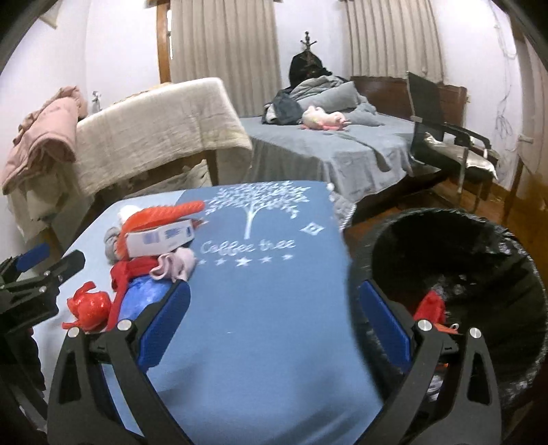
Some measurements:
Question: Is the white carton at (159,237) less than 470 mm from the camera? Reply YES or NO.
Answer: YES.

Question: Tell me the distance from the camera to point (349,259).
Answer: 260 mm.

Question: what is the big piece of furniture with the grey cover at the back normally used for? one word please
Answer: sleeping

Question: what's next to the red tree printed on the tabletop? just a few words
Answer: the tree is white, not red

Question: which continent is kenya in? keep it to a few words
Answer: africa

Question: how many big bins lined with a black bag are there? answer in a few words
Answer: just one

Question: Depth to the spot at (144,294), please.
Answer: 181 mm.

